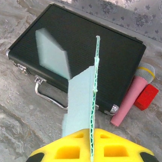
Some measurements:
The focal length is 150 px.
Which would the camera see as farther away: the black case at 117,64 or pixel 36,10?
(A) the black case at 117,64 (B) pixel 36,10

B

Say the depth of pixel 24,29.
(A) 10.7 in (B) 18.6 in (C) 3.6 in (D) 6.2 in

B

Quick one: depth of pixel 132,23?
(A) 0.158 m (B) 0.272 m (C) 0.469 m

C

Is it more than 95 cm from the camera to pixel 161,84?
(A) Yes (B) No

B

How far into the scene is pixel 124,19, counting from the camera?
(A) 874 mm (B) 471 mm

B

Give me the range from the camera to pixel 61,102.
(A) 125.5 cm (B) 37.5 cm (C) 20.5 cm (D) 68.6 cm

B

